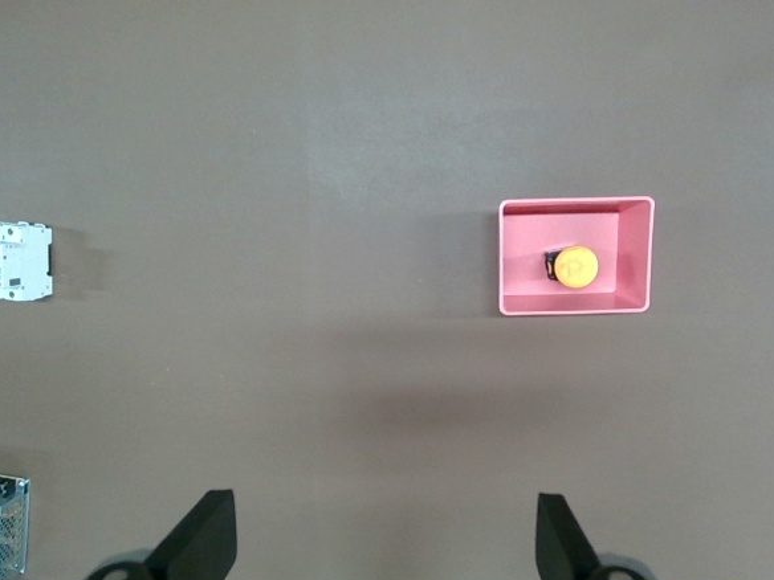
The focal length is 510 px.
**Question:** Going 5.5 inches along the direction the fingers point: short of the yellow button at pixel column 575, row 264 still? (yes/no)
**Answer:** Yes.

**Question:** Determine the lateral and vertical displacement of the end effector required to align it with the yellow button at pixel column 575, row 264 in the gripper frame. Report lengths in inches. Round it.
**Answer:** Right by 6 inches / up by 3 inches.

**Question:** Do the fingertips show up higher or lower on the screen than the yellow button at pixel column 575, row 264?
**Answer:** Lower.

